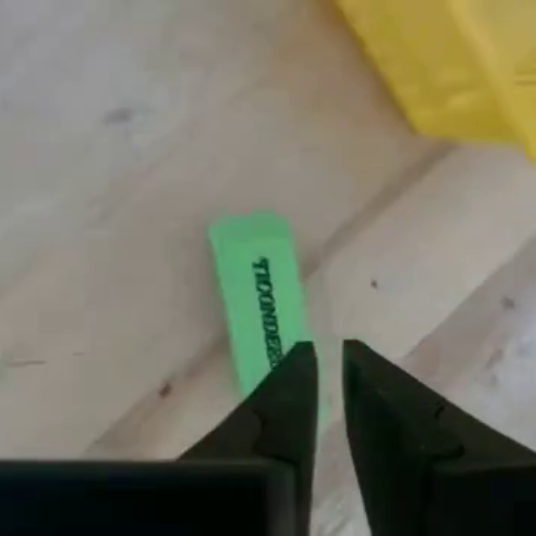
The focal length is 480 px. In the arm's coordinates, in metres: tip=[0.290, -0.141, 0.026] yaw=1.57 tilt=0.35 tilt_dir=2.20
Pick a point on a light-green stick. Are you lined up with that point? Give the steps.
Light-green stick: pixel (264, 302)
Where the gripper would land: (293, 333)
Error right in the image ~ -0.008 m
Error up in the image ~ 0.008 m
Image right, in the arm's axes = (cos(yaw), sin(yaw)) = (cos(1.57), sin(1.57)) = (0.001, 1.000)
Image up, in the arm's axes = (-sin(yaw), cos(yaw)) = (-1.000, 0.001)
Move = error right * image right + error up * image up = -0.008 * (0.001, 1.000) + 0.008 * (-1.000, 0.001) = (-0.008, -0.008) m
Target = tip + move = (0.290, -0.141) + (-0.008, -0.008) = (0.282, -0.149) m
Length of the move = sqrt((-0.008)**2 + (-0.008)**2) = 0.011 m
Lined up (within 0.02 m)? 0.011 < 0.02, so yes
